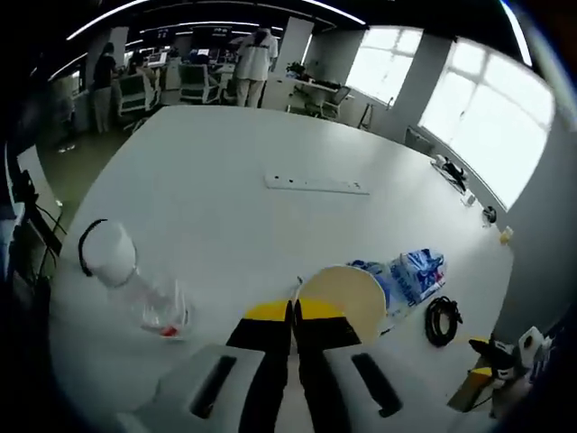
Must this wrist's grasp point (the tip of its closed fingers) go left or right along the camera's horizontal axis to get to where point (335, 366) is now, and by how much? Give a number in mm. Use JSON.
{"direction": "right", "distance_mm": 16}

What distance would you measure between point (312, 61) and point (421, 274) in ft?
20.327

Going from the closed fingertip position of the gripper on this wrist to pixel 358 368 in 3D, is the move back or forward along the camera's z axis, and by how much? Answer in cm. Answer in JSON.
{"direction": "back", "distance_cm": 8.0}

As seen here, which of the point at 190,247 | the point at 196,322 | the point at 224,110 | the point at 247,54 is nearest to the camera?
the point at 196,322

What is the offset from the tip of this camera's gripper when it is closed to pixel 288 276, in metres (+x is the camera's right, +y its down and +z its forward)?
(-0.006, 0.039, 0.144)

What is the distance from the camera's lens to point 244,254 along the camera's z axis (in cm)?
27.3

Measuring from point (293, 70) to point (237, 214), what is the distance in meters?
3.449

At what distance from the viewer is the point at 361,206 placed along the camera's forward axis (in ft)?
1.448

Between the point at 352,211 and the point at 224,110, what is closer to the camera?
the point at 352,211

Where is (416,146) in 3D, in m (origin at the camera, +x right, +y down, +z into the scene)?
(1.524, -0.851, 1.907)

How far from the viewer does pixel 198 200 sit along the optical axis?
12.63 inches

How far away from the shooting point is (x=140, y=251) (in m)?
0.217

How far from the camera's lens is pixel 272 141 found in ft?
1.851

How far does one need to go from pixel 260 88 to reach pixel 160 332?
273.8 centimetres

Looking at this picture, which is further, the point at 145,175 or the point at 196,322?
the point at 145,175

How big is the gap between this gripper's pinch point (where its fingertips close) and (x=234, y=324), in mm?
133

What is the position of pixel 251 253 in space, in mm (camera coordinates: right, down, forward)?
(-65, 58, 279)

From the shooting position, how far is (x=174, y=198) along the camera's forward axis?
30.6 cm

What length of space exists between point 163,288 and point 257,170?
0.366m

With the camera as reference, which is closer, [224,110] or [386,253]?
[386,253]

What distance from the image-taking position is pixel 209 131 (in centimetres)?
52.3

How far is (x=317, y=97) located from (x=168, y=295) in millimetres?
3670

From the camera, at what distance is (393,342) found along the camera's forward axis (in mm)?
219

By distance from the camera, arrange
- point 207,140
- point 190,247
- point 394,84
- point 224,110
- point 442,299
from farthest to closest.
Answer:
point 394,84 → point 224,110 → point 207,140 → point 442,299 → point 190,247

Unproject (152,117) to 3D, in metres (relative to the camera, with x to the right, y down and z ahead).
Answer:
(-0.573, -0.394, 0.536)

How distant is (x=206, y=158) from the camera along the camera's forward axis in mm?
417

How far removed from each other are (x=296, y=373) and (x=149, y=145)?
24.23 inches
